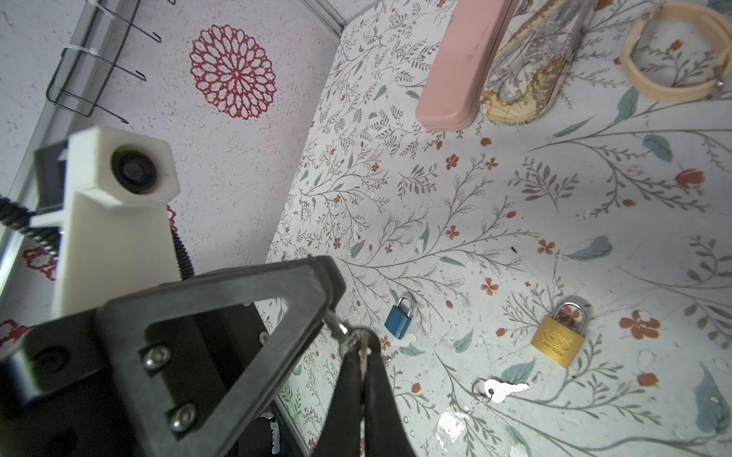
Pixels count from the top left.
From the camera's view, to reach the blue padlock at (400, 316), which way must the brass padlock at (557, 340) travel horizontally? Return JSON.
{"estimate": "left"}
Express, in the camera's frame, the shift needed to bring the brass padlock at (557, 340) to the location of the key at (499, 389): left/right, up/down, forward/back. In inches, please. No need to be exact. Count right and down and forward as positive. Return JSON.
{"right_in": -1, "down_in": 2, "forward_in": 1}
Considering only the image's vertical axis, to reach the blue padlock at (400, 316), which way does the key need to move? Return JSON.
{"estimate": "up"}
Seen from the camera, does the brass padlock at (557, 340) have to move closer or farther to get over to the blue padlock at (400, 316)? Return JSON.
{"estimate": "farther"}
